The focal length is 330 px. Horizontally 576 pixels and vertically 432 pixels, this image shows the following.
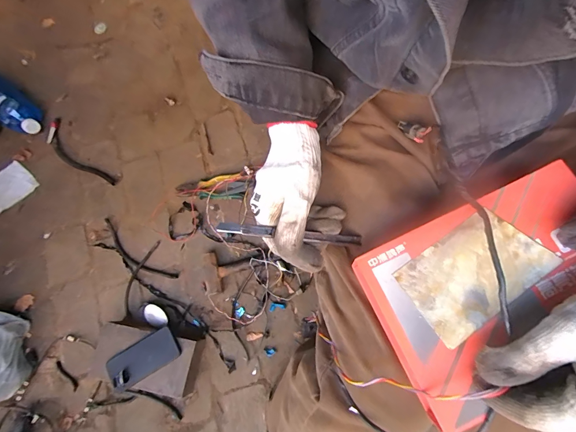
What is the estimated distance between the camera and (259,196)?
32.9cm

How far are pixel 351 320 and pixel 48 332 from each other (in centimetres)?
80.7

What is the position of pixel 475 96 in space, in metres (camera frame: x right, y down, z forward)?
(0.183, -0.117, 0.306)

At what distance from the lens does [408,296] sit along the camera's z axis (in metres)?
0.266

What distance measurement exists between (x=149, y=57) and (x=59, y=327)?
0.792 meters

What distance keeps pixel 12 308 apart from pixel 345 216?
892mm

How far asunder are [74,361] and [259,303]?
0.441 metres

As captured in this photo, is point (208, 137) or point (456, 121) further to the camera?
point (208, 137)

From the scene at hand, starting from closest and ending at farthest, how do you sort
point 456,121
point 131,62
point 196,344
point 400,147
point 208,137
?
point 456,121, point 400,147, point 196,344, point 208,137, point 131,62

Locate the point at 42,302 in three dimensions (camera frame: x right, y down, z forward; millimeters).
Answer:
(-587, 210, 841)

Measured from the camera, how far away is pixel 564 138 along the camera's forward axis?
0.326 metres

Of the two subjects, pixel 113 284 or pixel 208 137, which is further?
pixel 208 137

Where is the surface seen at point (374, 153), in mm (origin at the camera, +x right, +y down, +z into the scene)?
(95, -68, 351)

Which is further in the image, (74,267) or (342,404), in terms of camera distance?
(74,267)

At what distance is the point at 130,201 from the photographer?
0.907 m

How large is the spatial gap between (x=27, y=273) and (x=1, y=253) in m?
0.088

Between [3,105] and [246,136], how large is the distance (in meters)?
0.646

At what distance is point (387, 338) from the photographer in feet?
0.996

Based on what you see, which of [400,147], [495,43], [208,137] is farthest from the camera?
[208,137]

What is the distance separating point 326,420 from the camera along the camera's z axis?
0.373 meters

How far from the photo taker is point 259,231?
0.329 meters

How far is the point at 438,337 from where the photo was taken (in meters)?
0.256

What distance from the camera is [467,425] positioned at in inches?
9.46
